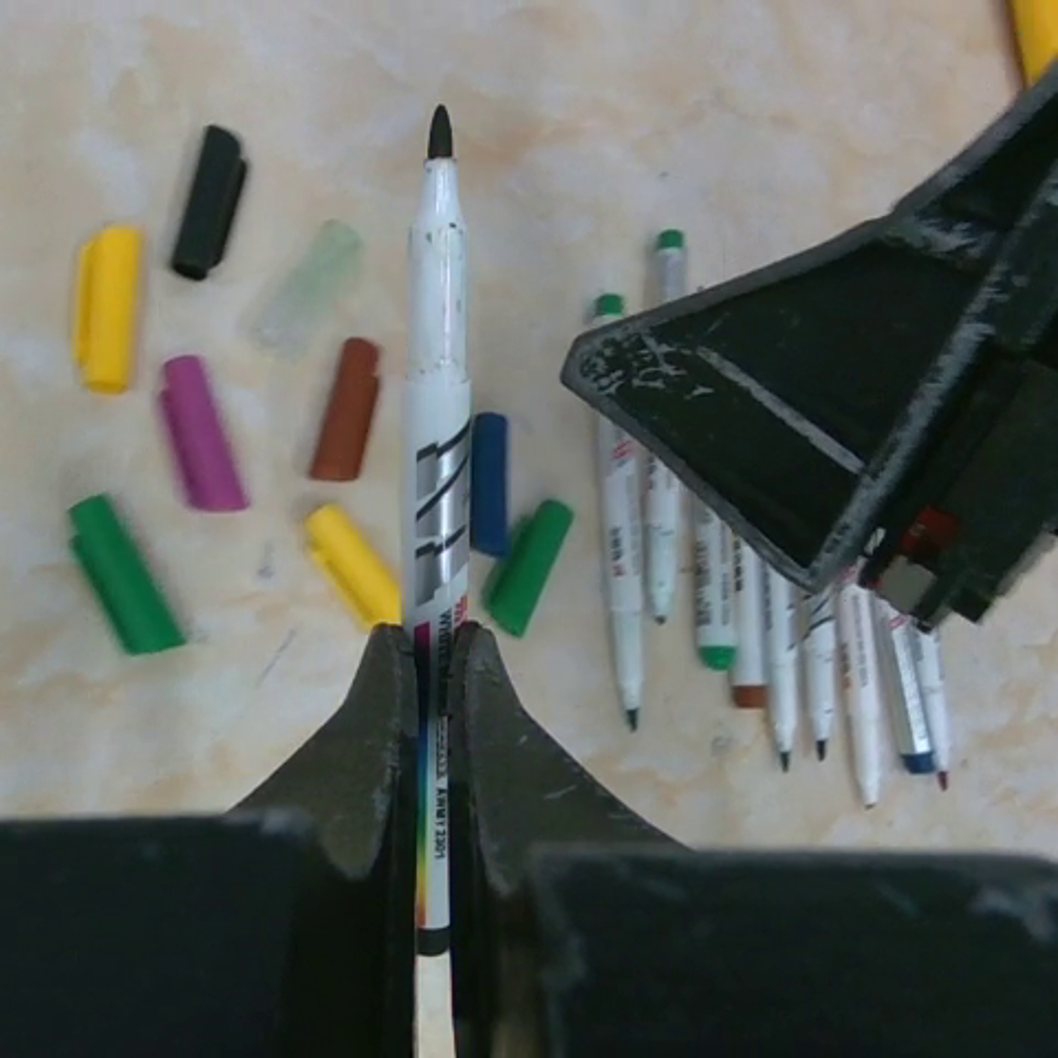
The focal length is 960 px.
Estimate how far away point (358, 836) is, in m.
0.073
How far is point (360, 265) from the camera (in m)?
0.277
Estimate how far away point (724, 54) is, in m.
0.350
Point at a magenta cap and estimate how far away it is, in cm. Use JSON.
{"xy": [199, 439], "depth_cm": 24.1}
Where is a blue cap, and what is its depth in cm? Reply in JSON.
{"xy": [497, 527], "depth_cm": 27.1}
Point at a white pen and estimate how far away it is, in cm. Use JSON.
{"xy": [439, 252], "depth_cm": 13.3}
